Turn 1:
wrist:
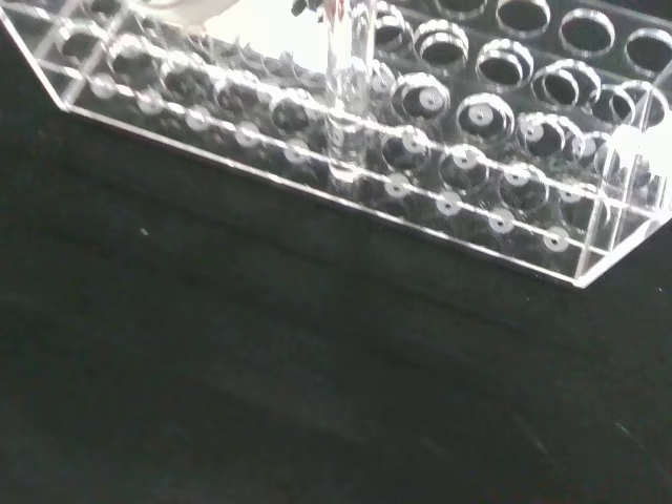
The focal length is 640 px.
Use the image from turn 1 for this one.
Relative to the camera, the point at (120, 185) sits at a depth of 11.2 in.
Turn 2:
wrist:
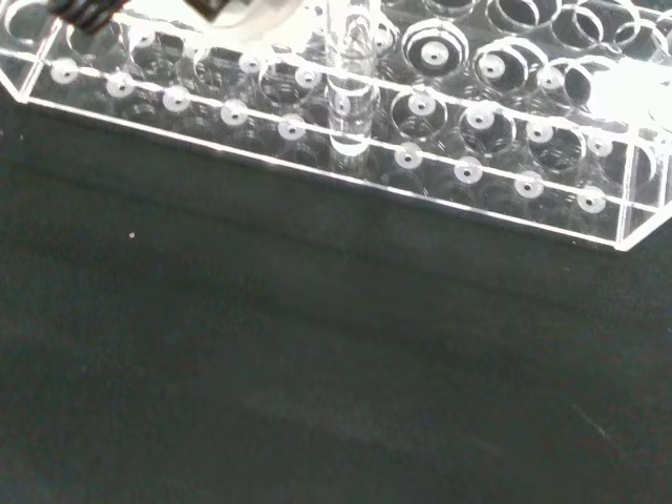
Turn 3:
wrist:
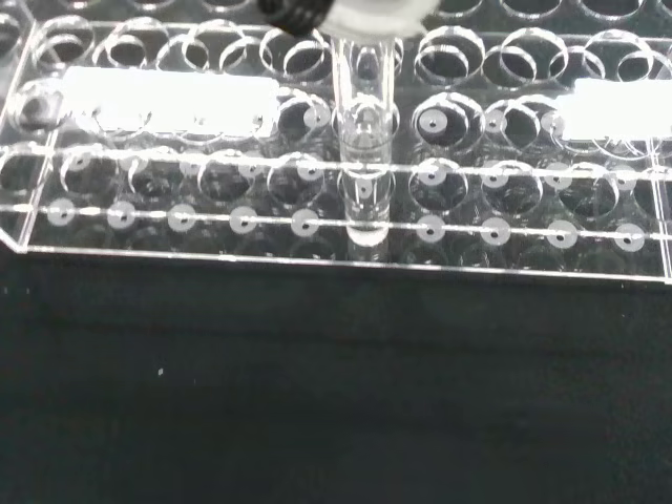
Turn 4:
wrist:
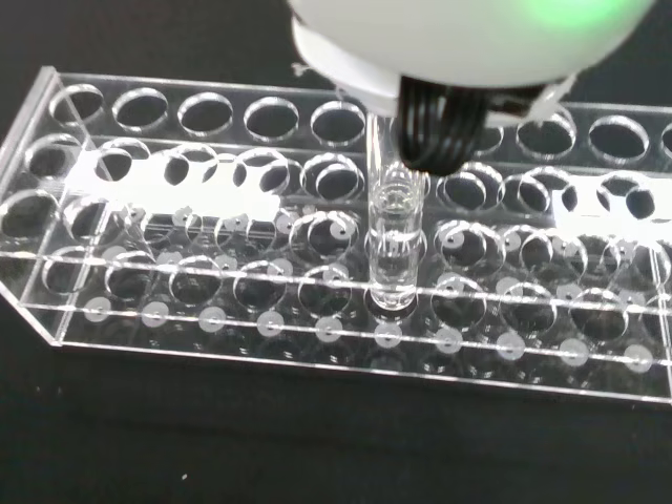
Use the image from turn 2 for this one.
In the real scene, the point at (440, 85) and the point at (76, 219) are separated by 5.7 in, point to point.
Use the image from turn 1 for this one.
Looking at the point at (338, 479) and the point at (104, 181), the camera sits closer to the point at (338, 479).
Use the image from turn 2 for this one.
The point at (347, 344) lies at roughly 9.2 in from the camera.
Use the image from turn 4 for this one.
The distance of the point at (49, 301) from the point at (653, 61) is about 12.5 in.
